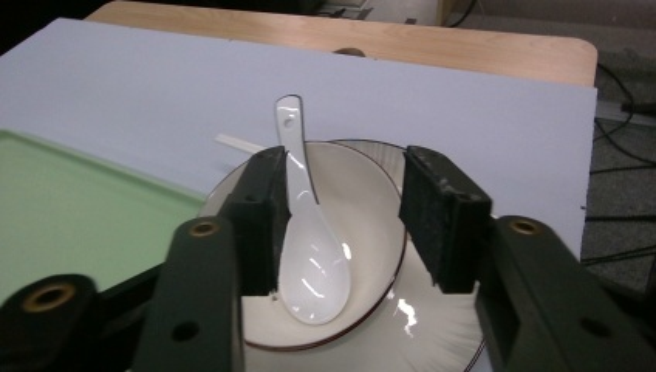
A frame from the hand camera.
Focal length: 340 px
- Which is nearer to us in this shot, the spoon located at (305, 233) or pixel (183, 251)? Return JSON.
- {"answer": "pixel (183, 251)"}
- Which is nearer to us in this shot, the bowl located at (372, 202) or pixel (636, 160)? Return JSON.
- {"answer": "bowl located at (372, 202)"}
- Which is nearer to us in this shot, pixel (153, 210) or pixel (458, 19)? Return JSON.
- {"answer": "pixel (153, 210)"}
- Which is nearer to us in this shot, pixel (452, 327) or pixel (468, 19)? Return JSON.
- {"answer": "pixel (452, 327)"}
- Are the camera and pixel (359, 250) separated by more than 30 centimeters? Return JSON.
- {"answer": false}
